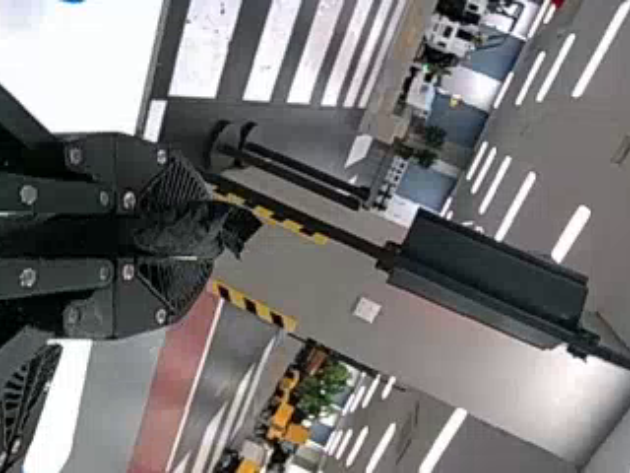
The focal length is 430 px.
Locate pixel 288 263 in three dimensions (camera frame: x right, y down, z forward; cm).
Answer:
(-15.0, 15.6, 251.7)

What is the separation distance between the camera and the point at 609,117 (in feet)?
13.645

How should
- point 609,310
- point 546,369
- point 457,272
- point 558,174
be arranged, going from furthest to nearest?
1. point 558,174
2. point 609,310
3. point 546,369
4. point 457,272

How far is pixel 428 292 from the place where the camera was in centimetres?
168.4

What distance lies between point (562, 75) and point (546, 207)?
11.023 ft

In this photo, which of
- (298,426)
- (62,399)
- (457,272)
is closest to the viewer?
(62,399)

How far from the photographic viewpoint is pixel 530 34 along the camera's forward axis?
1189.3 cm

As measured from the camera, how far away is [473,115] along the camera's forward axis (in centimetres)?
1270.3

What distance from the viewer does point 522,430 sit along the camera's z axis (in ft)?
7.795

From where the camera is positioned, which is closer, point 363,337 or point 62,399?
point 62,399

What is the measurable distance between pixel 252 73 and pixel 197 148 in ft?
1.884

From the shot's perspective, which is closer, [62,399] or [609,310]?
[62,399]

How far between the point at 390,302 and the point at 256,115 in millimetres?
1461

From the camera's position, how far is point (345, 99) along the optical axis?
15.558ft

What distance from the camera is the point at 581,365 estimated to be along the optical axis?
219.7 cm

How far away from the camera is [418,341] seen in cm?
241.8

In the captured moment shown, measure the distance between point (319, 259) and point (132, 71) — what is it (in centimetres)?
199.3

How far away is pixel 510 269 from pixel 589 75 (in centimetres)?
532.5

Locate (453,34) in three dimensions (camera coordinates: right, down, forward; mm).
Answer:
(2729, -3971, 8129)

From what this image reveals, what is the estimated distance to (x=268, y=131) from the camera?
308.6 cm

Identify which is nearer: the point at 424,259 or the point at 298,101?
the point at 424,259

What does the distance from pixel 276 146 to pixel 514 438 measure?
294.7 centimetres

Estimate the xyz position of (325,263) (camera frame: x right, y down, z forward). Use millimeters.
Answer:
(67, 153, 2461)
